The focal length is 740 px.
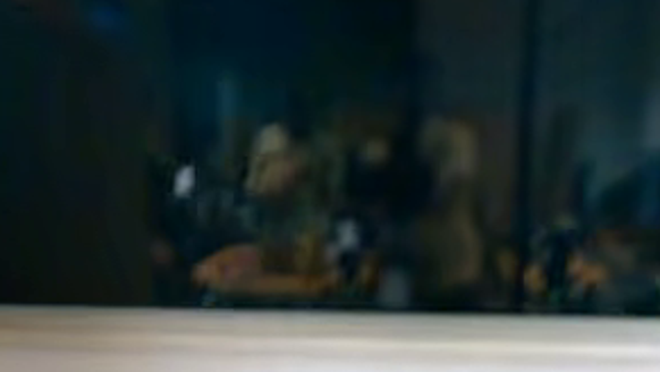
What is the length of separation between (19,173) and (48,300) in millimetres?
135

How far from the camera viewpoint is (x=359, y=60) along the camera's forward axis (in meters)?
0.714

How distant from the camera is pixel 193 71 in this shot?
28.86 inches

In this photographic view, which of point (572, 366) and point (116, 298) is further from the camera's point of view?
point (116, 298)

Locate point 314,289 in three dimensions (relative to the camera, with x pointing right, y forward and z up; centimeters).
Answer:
(-1.6, 72.7, -10.3)

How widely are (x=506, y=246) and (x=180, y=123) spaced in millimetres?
339

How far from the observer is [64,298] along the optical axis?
75.9cm

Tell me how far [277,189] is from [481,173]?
7.71 inches

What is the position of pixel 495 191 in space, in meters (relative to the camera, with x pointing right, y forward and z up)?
(0.155, 0.704, -0.007)

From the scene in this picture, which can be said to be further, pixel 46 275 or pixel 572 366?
pixel 46 275

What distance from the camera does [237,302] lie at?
0.737 m

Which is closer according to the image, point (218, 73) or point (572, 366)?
point (572, 366)

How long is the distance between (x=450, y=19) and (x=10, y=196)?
475mm

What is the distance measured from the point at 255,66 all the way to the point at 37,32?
0.740 feet

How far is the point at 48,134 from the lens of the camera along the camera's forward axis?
0.754m

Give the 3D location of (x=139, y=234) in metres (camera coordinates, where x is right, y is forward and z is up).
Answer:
(-0.194, 0.746, -0.050)

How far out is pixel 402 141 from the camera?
28.04 inches

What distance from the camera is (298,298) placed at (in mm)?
729

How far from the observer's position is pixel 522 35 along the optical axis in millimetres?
696

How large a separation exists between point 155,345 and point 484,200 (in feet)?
1.126

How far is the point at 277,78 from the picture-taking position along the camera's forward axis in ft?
2.374
